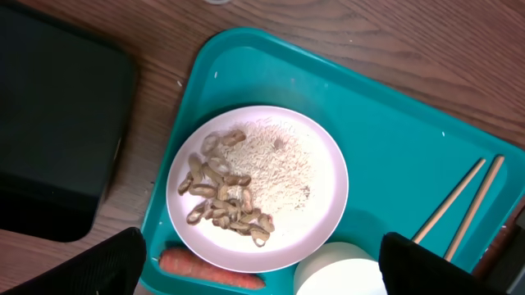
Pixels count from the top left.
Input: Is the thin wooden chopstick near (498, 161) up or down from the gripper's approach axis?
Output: down
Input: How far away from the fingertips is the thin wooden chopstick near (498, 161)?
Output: 35.7 cm
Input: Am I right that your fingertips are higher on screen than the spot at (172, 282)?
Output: yep
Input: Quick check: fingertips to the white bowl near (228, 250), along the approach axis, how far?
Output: 14.6 cm
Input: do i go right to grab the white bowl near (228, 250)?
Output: nope
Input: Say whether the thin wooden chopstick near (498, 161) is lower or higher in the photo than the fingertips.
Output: higher
